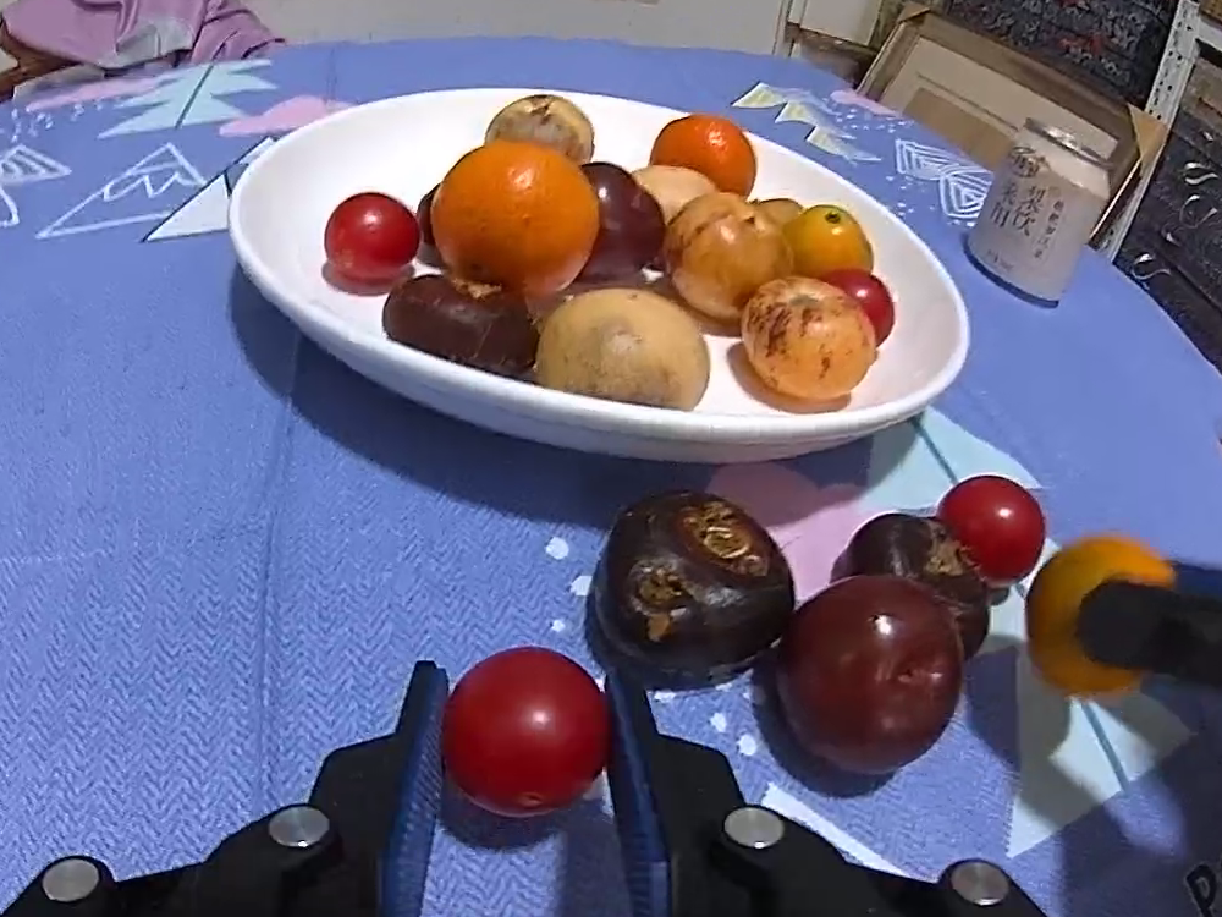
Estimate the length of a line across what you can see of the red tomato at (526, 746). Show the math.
Physical size ≈ 2.7 cm
Endpoints: (526, 647), (526, 816)
Size in pixels = 816 - 647 = 169 px
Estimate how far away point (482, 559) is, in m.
0.17
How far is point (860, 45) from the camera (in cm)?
126.7
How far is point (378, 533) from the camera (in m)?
0.17
